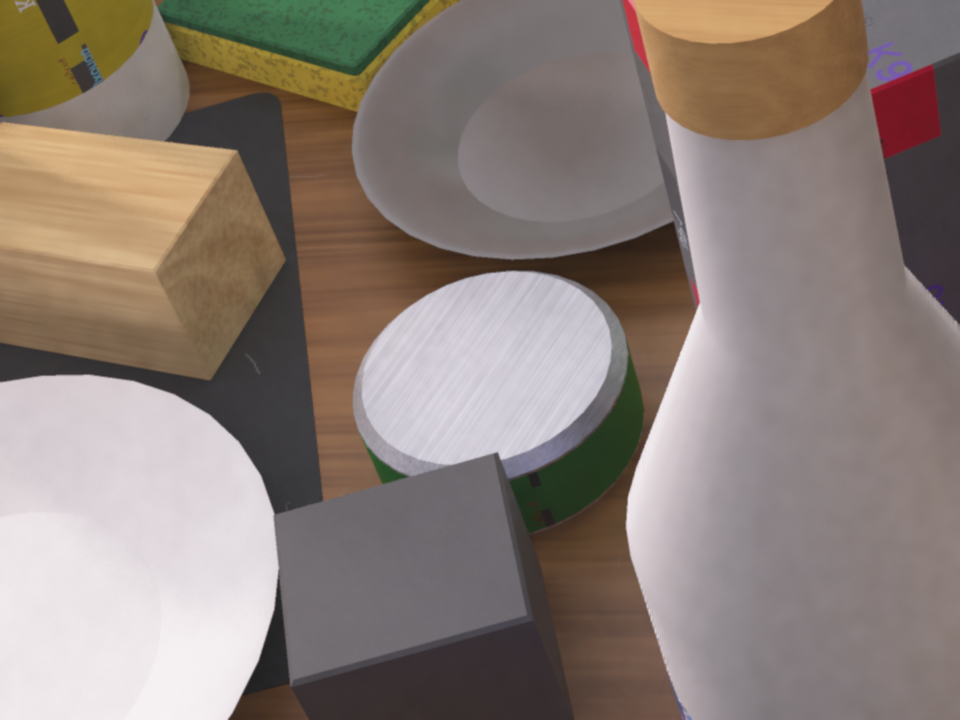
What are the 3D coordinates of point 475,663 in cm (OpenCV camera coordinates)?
(-0.1, 7.8, 52.4)

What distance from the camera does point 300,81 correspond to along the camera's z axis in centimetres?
76.6

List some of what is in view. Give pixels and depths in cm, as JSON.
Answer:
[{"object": "plate", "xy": [513, 132], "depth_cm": 72.4}]

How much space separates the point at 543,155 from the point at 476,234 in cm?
5.1

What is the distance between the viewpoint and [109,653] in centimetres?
60.8

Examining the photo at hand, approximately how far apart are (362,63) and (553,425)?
0.691 feet

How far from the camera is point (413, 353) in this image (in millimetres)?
618

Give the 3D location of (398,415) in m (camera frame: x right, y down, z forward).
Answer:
(-0.024, 0.016, 0.602)

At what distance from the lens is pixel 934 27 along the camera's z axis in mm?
420

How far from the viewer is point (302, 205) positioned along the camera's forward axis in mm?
732

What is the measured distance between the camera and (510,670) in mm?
528

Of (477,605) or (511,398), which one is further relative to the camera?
(511,398)

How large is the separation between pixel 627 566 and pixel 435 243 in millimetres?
140

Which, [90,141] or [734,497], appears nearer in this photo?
[734,497]

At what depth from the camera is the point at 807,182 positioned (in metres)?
0.281

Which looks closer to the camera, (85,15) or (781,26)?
(781,26)

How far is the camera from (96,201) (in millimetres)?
674

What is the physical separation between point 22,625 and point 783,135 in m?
0.410
